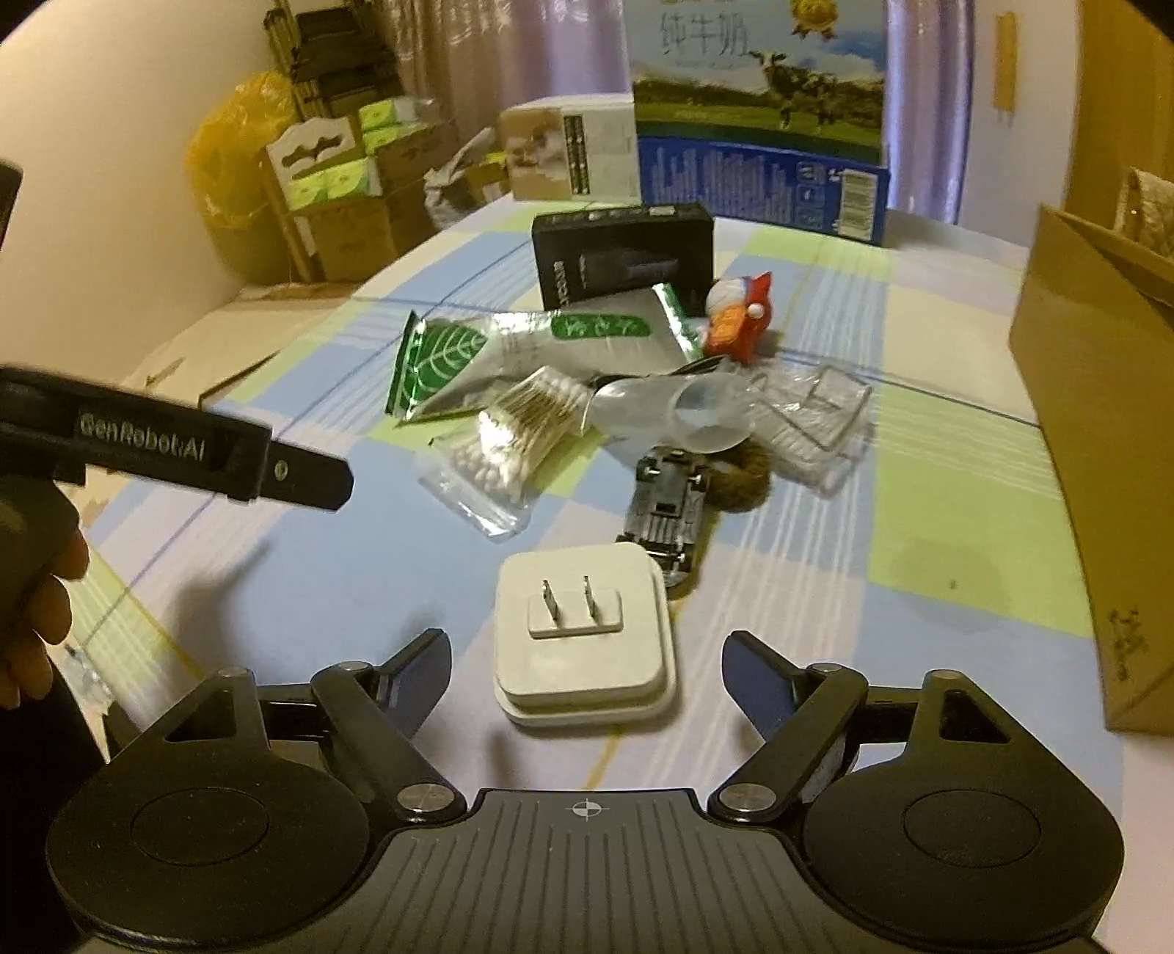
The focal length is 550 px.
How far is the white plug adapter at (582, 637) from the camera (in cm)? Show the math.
Physical size ≈ 6.3 cm
Edges: (576, 547), (588, 723)
Size in pixels = √((588 − 576)² + (723 − 547)²) = 176 px
Depth = focal length × physical size ÷ size in pixels = 550 × 6.3 ÷ 176 = 19.7 cm
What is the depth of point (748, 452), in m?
0.263
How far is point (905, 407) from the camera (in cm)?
30.0
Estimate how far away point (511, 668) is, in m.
0.176
